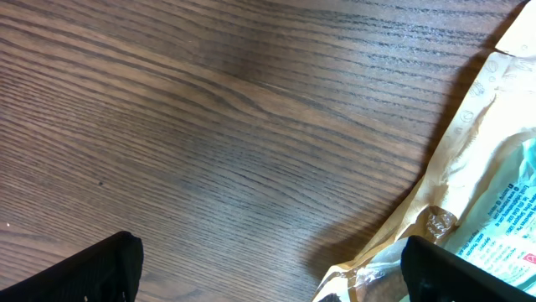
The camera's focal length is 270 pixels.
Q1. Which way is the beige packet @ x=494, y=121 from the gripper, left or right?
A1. Should be right.

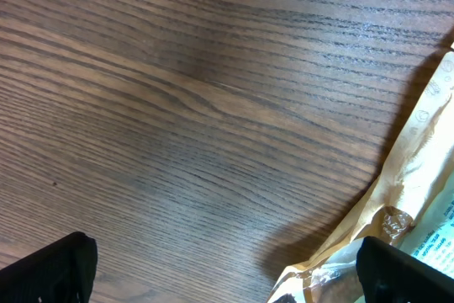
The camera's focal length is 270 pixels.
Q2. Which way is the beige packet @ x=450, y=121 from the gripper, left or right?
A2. Should be right.

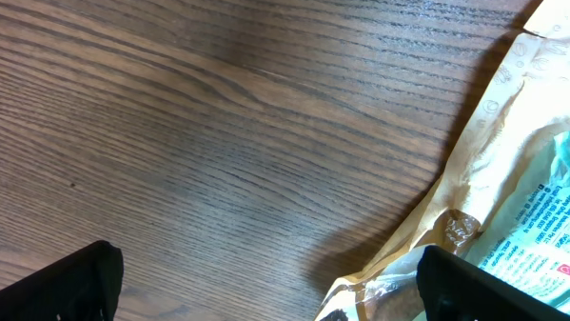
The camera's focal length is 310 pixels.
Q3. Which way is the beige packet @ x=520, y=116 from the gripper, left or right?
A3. Should be right.

